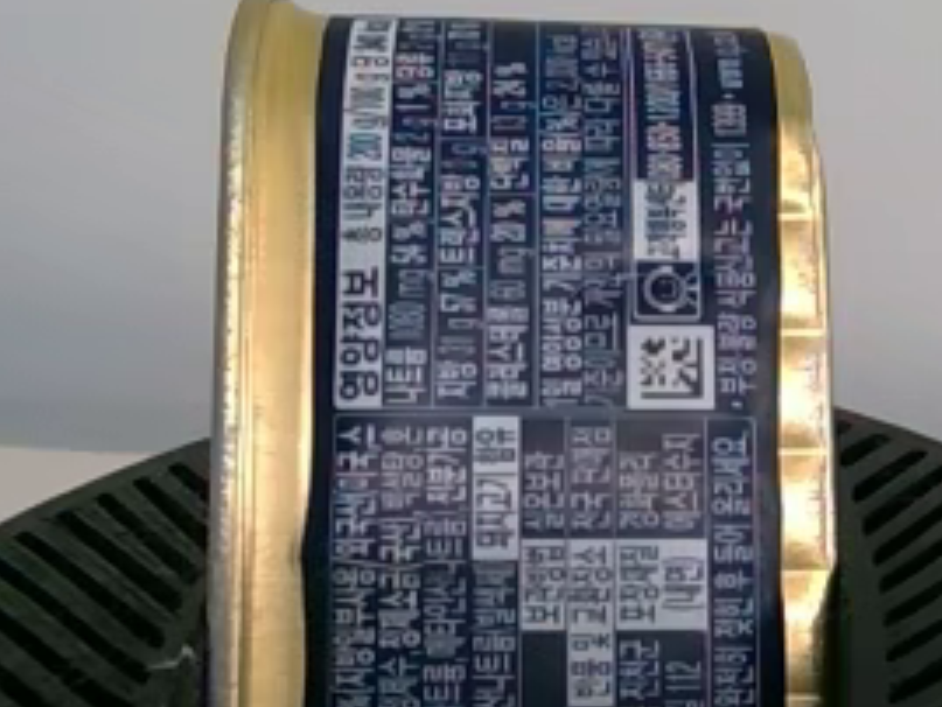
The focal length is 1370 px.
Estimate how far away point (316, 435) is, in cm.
10.0
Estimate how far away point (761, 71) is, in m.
0.11
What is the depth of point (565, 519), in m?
0.10
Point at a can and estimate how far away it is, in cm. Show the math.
Pixel: (527, 442)
Opposite edges: (211, 546), (831, 556)
Span in the image = sqrt((831 - 211)^2 + (556 - 546)^2) = 620 px
Physical span: about 4.6 cm
Depth = focal length * physical span / span in the image = 1370 * 4.6 / 620 = 10.2 cm
